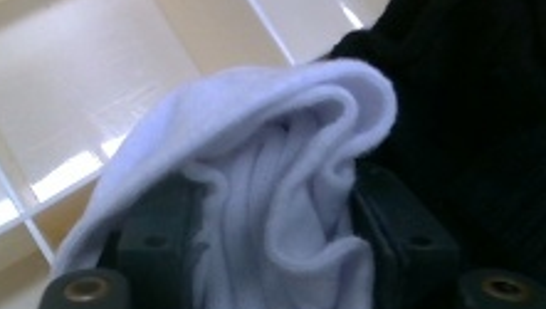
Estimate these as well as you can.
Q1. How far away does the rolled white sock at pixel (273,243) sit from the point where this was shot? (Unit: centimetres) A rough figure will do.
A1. 7 centimetres

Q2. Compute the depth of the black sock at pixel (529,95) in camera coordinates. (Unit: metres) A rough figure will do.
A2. 0.09 metres

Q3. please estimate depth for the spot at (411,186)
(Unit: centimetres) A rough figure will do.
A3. 10 centimetres

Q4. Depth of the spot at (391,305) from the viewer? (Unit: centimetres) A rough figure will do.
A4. 7 centimetres

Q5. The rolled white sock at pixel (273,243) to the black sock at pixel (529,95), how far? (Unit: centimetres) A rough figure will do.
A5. 5 centimetres

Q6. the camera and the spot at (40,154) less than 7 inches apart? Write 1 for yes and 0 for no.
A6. 1

